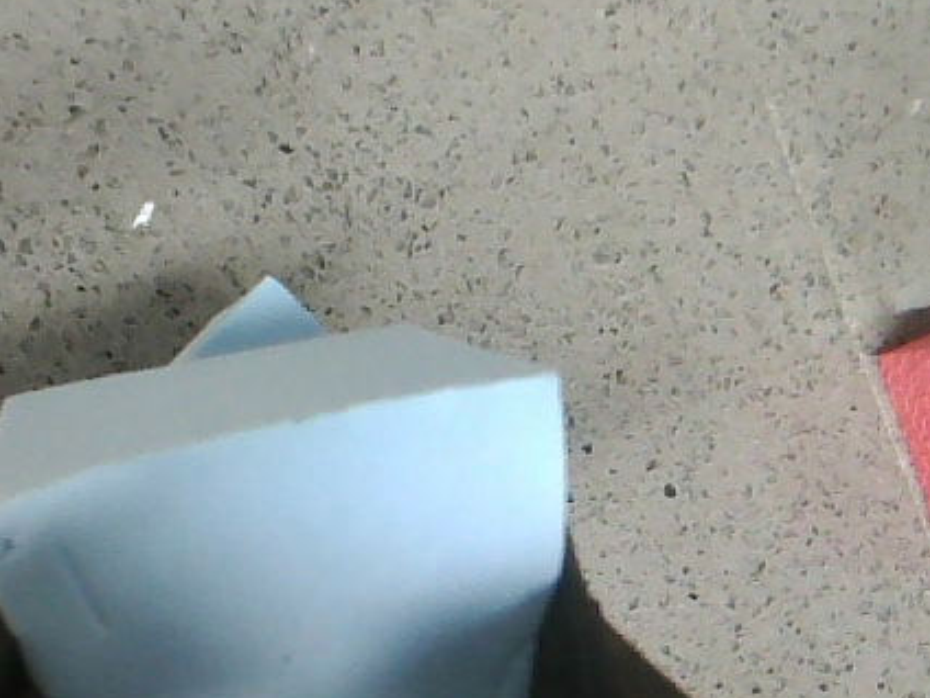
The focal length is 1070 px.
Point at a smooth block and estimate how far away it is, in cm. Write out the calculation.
Location: (277, 563)
Endpoints: (33, 670), (544, 601)
Span in pixels = √((544 - 33)² + (670 - 601)²) = 516 px
Physical span ≈ 5.1 cm
Distance = focal length · physical span / span in pixels = 1070 · 5.1 / 516 = 10.6 cm
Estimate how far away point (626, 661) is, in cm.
9.8
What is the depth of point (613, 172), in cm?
25.4
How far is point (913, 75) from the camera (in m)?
0.277
